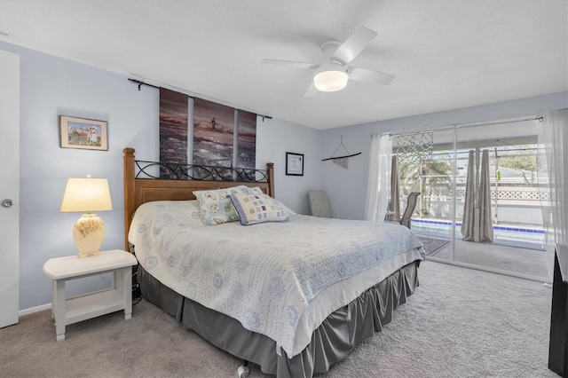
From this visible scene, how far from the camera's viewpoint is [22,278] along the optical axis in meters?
2.27

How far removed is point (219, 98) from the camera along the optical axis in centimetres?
362

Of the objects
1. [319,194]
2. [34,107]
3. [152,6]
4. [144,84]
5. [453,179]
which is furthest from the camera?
[319,194]

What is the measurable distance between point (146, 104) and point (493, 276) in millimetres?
4933

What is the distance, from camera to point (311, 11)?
68.8 inches

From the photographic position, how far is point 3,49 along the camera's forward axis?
220 cm

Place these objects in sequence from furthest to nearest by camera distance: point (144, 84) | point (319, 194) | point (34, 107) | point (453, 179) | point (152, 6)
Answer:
point (319, 194) → point (453, 179) → point (144, 84) → point (34, 107) → point (152, 6)

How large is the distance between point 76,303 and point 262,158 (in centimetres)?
294

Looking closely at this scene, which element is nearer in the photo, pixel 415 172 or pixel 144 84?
pixel 144 84

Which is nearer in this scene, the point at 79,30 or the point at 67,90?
the point at 79,30

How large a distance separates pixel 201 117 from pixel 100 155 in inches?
50.3

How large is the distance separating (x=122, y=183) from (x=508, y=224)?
5805mm

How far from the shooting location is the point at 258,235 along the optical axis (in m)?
2.13

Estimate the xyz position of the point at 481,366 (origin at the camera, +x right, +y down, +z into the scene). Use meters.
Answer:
(1.29, 1.15, 1.68)

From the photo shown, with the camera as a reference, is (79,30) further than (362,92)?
No

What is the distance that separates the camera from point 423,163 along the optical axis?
439 centimetres

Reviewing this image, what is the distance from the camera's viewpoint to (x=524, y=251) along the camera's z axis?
437 cm

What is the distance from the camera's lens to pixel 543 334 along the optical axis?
6.79 ft

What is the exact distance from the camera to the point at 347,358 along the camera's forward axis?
1730mm

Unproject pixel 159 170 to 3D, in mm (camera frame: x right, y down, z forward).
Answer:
(-1505, -220, 3121)

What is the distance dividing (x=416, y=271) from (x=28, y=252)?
12.4 ft

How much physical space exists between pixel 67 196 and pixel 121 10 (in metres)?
1.48

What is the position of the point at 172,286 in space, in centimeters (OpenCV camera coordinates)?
(-87, 76, 202)
